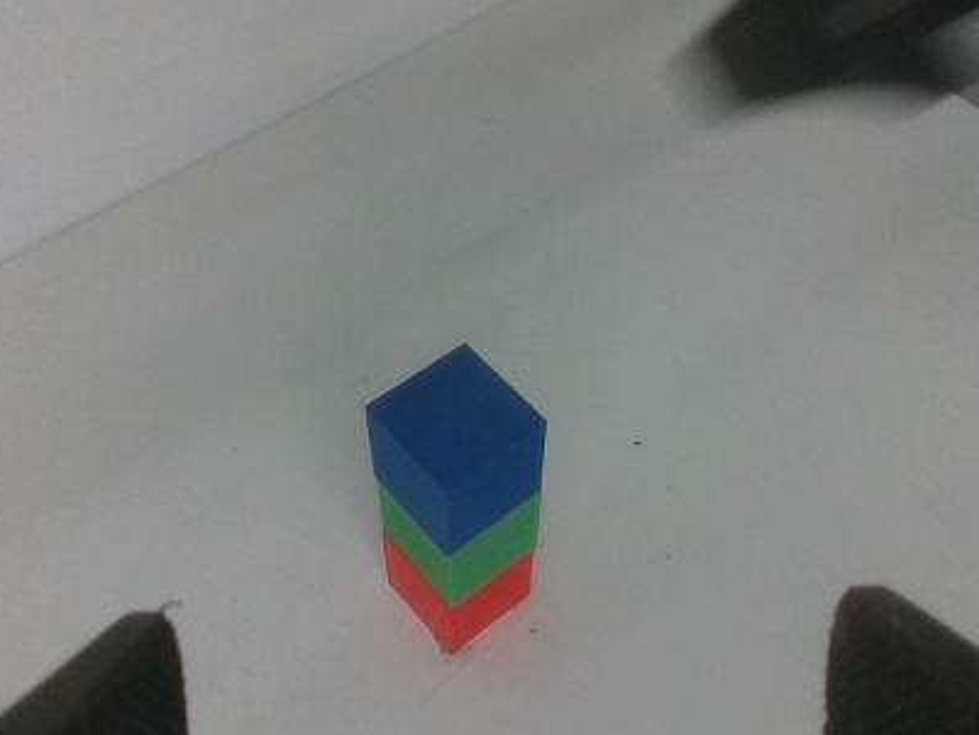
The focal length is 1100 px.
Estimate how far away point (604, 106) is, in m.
0.772
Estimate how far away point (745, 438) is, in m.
0.598
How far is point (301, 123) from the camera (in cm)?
77.1
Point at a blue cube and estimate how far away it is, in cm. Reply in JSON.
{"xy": [457, 433], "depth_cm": 41.8}
